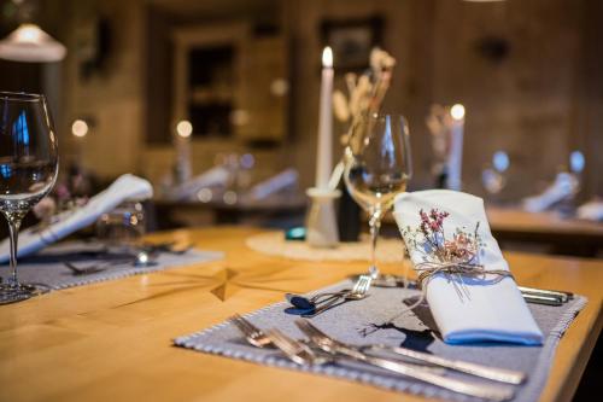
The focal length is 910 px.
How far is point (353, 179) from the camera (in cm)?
117.4
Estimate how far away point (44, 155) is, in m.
1.012
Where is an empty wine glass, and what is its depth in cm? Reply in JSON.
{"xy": [378, 168], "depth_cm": 115.7}
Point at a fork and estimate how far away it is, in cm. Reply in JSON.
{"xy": [404, 368], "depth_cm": 75.2}
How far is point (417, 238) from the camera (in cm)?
97.9
